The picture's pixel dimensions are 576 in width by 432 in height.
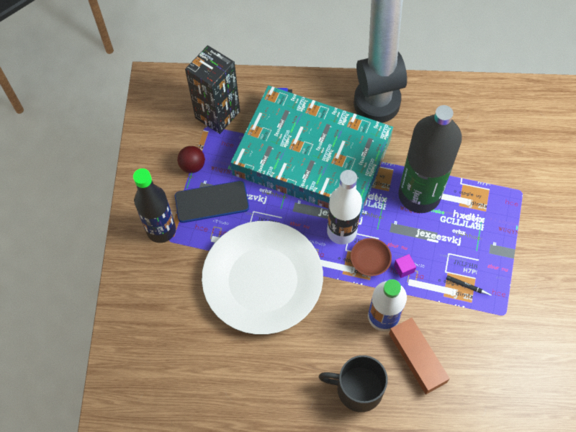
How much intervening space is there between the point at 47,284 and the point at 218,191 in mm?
1107

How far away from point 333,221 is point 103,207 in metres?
1.313

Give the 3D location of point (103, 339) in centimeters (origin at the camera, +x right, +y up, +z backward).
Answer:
(-35.1, -23.5, -157.4)

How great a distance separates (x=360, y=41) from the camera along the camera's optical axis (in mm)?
2962

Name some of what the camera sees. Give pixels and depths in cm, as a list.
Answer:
- plate (262, 277): 161.8 cm

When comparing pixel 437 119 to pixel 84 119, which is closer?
pixel 437 119

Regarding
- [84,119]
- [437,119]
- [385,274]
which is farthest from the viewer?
[84,119]

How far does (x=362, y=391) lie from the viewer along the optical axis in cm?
152.3

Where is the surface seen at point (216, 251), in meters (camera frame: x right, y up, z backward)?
(-0.141, -0.070, -1.624)

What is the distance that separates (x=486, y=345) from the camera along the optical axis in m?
1.561

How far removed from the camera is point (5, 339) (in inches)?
98.69

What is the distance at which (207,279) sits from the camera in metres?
1.599

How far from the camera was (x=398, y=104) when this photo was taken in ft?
5.744

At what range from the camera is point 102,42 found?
116.91 inches

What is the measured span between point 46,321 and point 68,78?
89.1 cm

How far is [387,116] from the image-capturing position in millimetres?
1746

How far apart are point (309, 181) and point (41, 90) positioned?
1577mm

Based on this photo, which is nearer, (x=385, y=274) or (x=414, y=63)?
(x=385, y=274)
